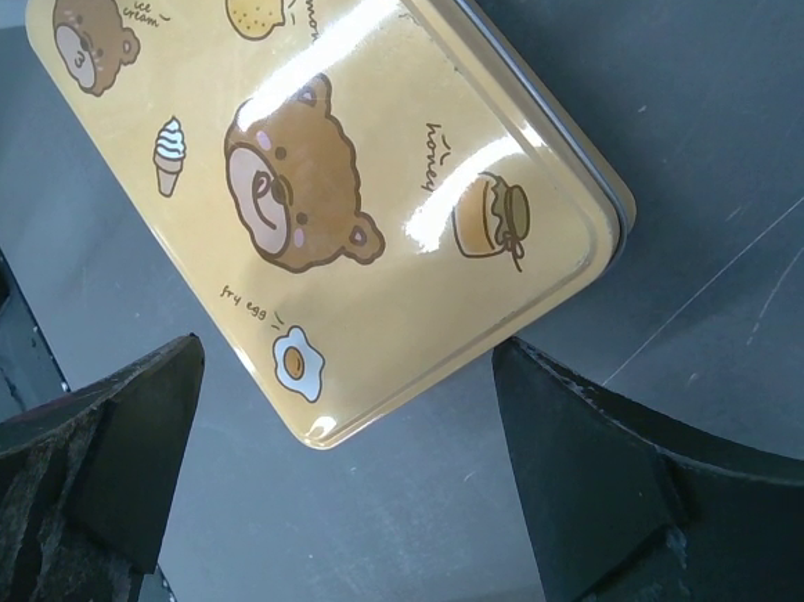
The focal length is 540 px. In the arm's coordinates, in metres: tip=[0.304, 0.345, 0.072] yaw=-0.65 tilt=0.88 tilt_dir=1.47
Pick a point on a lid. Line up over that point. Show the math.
Lid: at (359, 180)
Where the gripper would land: (354, 344)
Gap right in the image ≈ 0.003 m
Gap up in the image ≈ 0.045 m
Image right, in the arm's axes = (cos(yaw), sin(yaw)) = (cos(-0.65), sin(-0.65)) = (0.796, -0.605)
Image up, in the arm's axes = (-sin(yaw), cos(yaw)) = (0.605, 0.796)
Move = gap right × image right + gap up × image up = 0.003 × (0.796, -0.605) + 0.045 × (0.605, 0.796) = (0.030, 0.034) m
Goal = tip + move = (0.304, 0.345) + (0.030, 0.034) = (0.334, 0.379) m
Length of the move = √(0.030² + 0.034²) = 0.045 m
Lined up already (within 0.02 m)? 0.045 ≥ 0.02, so no
